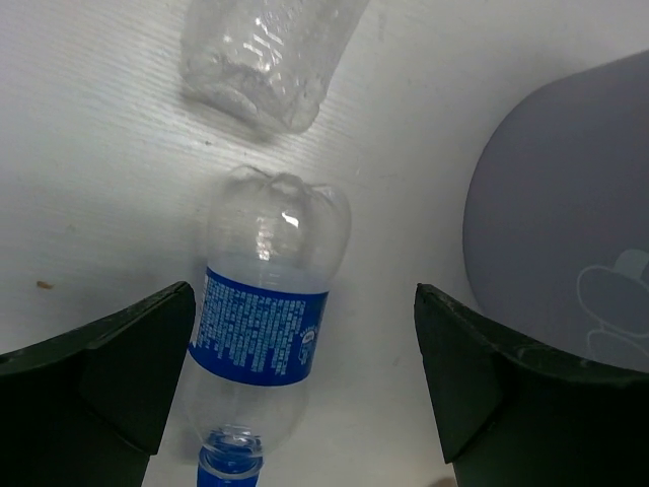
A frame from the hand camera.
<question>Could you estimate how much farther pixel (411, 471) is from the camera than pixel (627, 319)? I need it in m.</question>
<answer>0.120 m</answer>
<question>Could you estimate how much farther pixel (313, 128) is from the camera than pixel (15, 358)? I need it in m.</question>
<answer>0.131 m</answer>
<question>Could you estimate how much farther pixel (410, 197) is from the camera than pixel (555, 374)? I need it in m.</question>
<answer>0.171 m</answer>
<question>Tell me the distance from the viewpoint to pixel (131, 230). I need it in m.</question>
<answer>0.190 m</answer>
